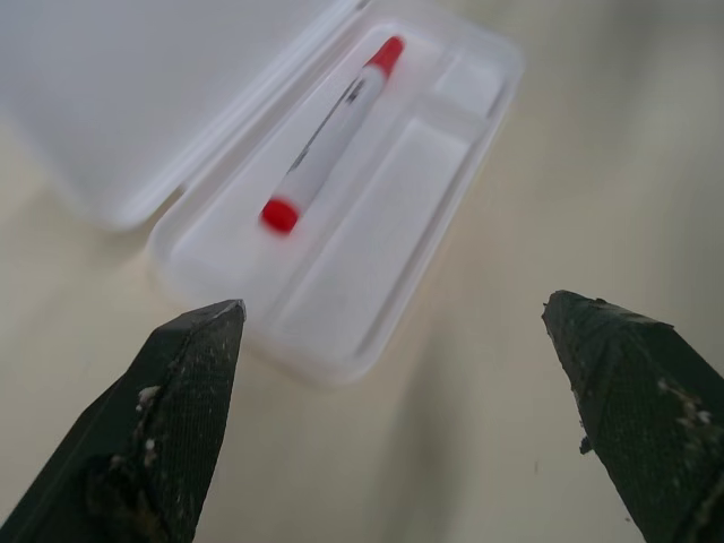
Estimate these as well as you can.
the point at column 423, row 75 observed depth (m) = 0.243
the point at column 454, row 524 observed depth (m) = 0.147
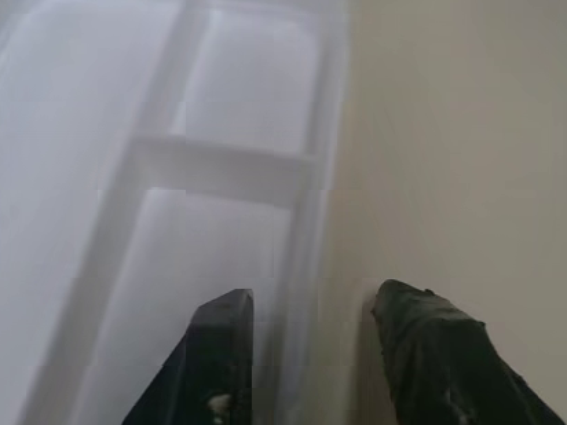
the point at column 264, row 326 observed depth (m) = 0.105
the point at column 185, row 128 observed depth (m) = 0.135
